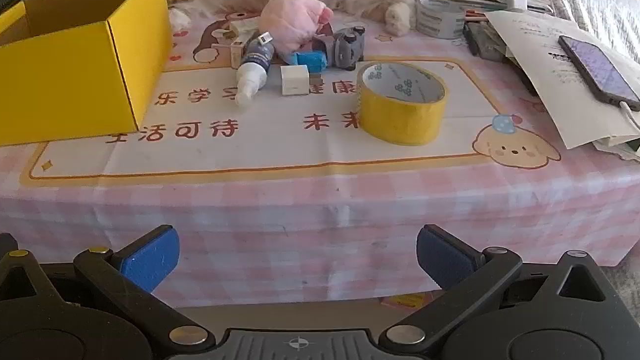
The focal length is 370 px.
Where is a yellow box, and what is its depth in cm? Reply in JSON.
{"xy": [72, 64], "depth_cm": 28.3}
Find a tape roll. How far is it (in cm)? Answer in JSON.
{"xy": [396, 109], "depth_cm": 31.0}
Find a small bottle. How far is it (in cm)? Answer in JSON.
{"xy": [253, 70], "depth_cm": 37.9}
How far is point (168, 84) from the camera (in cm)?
41.8
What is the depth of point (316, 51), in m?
0.426
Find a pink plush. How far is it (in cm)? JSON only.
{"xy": [291, 15], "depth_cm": 41.6}
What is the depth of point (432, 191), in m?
0.280
